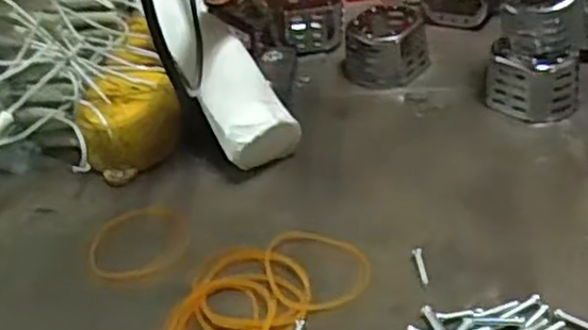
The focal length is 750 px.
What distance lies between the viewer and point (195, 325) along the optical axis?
362 millimetres

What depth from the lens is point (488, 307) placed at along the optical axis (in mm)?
341

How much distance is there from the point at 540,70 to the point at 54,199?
0.305 m

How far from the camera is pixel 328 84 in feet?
1.729

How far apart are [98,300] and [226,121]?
4.67 inches

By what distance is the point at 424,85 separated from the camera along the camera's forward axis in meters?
0.514

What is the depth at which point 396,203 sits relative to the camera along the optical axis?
40.9 cm

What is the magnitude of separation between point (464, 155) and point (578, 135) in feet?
0.228

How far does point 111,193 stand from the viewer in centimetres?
45.7

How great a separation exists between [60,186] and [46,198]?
0.035 ft

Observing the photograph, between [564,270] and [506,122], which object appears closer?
[564,270]

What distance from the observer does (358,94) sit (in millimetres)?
511

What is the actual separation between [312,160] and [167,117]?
0.093 m

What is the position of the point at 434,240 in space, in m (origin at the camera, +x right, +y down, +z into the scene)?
(0.072, 0.039, 0.382)

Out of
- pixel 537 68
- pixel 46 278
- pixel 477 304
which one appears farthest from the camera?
pixel 537 68

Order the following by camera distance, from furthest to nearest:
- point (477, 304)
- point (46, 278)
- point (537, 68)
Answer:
point (537, 68) → point (46, 278) → point (477, 304)

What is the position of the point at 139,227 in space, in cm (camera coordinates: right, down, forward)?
(-8.7, 3.5, 42.8)

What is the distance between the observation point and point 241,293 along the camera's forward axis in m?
0.372

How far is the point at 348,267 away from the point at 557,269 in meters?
0.102

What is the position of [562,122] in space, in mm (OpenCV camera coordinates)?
(163, -26, 445)

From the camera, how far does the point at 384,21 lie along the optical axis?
0.544m

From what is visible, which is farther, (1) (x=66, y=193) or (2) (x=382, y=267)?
(1) (x=66, y=193)
